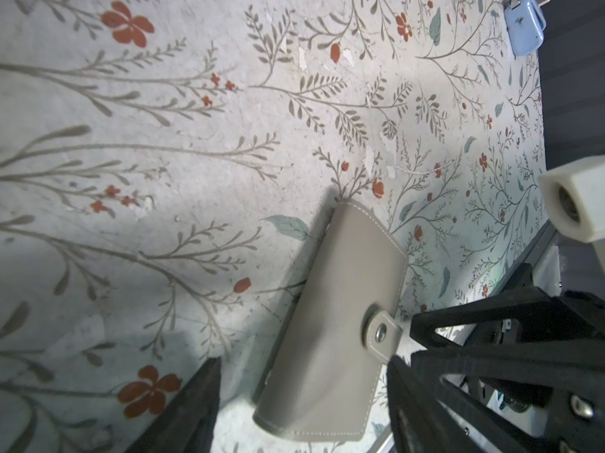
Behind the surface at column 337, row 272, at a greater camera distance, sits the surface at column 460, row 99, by 0.117m.
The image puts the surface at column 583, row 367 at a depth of 0.099m.
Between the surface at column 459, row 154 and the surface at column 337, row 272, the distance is 0.194m.
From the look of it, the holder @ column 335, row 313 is 0.120m from the camera.
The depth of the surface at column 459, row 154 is 0.239m.
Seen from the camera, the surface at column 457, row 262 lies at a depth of 0.238m.
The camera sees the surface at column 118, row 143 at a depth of 0.088m.
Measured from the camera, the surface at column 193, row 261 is 0.103m away.
